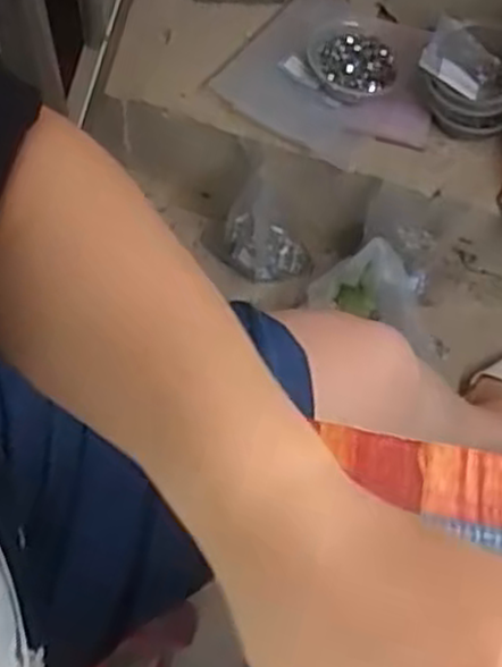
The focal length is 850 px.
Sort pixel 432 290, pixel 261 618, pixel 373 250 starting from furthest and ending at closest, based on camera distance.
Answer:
pixel 432 290 → pixel 373 250 → pixel 261 618

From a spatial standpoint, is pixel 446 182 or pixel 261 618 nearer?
pixel 261 618

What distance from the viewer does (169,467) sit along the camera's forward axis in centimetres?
30.1

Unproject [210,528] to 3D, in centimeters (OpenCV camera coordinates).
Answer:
(-1.2, 6.0, 27.6)

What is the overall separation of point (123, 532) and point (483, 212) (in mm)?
612

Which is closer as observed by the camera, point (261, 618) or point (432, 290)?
point (261, 618)

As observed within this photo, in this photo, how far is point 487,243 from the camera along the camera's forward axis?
1.09 meters

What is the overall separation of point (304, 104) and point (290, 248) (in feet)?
0.62

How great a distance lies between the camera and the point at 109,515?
594mm

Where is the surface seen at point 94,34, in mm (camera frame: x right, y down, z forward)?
(-186, -355, 986)

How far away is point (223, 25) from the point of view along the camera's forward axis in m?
1.17

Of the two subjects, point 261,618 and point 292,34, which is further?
point 292,34

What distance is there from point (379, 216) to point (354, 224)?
1.79 inches

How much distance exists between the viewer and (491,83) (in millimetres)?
1011

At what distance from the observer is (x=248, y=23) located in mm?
1166

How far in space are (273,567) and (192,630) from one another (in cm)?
86.7

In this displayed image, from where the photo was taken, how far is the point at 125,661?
103.8 centimetres

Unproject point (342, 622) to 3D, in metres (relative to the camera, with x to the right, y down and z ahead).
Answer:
(0.025, 0.077, 0.241)

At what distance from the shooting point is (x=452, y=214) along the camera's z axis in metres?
1.01

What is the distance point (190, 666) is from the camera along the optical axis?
41.20 inches

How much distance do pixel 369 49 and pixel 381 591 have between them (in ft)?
3.03

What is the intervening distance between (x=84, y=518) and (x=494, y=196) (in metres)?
0.65

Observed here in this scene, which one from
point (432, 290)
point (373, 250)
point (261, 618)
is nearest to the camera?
point (261, 618)
